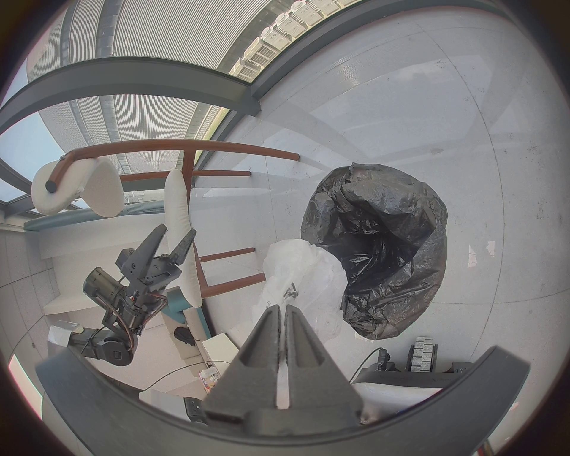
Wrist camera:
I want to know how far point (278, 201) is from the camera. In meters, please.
~0.674 meters.

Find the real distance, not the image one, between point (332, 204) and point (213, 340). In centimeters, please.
~236.9 centimeters.

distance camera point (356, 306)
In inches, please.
~8.3 inches.

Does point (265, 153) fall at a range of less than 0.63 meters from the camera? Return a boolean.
True

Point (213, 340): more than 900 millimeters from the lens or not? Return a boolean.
True

